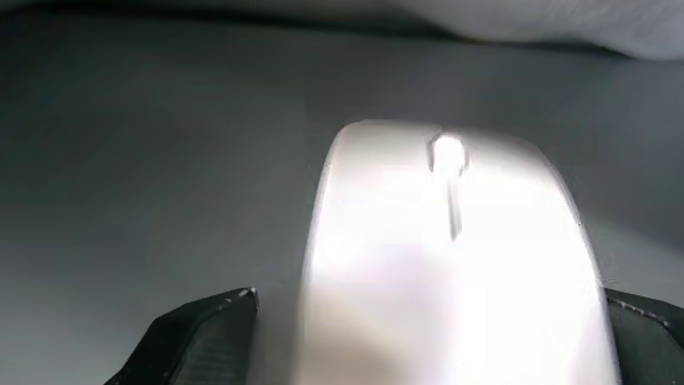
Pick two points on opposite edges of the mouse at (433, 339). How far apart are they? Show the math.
True span: about 5.4 cm
Edge pixels: (299, 339), (612, 339)
Span in pixels = 612 - 299 = 313 px
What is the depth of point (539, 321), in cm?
8.3
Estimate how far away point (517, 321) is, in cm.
8.2
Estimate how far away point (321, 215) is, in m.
0.093
